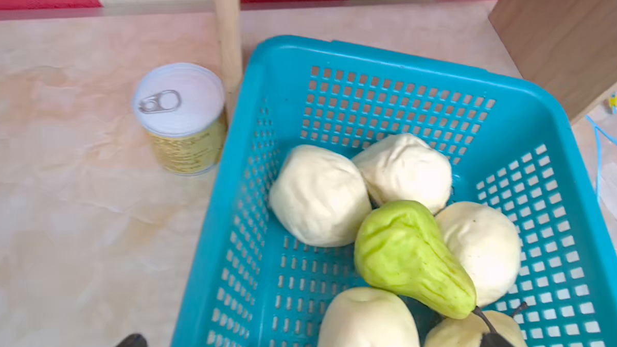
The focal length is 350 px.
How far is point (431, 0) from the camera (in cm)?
52.1
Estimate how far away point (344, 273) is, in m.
0.30
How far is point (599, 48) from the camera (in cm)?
36.3
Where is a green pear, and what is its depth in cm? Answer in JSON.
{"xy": [403, 257], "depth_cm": 23.1}
